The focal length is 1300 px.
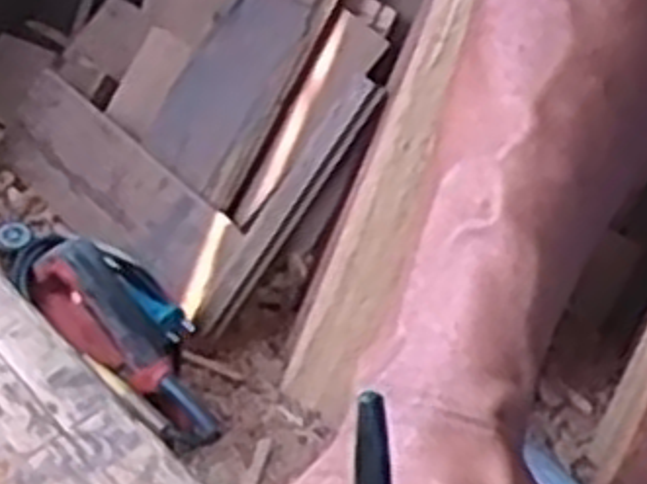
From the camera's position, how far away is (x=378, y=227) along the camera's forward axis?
3.698ft

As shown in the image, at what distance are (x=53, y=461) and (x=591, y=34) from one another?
0.960ft

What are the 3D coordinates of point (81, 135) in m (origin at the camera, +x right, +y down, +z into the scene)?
(-0.263, -0.116, 1.397)

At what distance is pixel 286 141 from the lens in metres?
1.302

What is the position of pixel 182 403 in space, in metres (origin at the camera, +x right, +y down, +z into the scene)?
(-0.122, 0.139, 1.121)

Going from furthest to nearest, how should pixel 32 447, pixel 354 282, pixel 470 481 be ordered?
1. pixel 354 282
2. pixel 32 447
3. pixel 470 481

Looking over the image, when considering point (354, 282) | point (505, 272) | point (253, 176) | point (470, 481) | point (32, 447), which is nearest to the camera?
point (470, 481)

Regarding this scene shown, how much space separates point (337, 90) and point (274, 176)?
11.0cm

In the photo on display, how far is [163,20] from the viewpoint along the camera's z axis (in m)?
1.410

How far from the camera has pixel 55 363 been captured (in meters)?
0.581

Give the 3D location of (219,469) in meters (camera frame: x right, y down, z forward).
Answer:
(-0.092, 0.202, 1.155)

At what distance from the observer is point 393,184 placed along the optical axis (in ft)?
3.632

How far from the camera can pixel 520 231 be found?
38.2 cm

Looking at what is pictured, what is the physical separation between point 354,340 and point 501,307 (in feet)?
2.639

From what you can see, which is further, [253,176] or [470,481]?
[253,176]

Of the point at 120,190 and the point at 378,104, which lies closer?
the point at 378,104

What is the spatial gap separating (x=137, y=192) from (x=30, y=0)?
0.442m

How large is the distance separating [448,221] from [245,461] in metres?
0.807

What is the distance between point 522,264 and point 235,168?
931 mm

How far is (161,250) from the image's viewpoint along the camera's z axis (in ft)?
4.288

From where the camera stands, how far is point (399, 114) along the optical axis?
1.083m

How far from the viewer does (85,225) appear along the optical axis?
1367 millimetres
